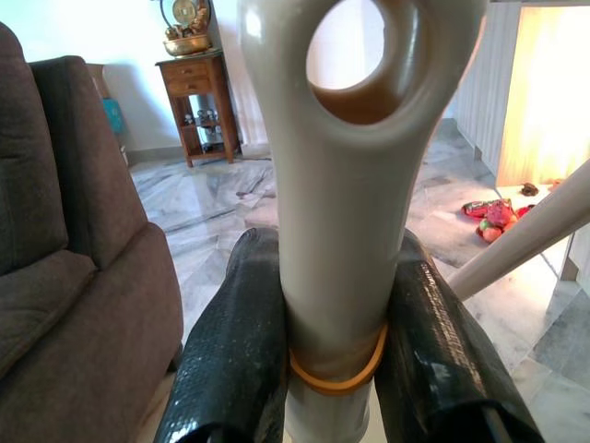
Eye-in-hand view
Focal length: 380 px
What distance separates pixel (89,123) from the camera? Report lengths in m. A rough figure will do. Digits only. 0.76
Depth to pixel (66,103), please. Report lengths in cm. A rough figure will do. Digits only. 74
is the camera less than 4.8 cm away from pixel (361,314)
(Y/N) N
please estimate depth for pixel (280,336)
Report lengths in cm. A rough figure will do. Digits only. 6
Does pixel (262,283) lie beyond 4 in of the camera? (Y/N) N
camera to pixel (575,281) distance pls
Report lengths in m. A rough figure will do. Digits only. 1.16
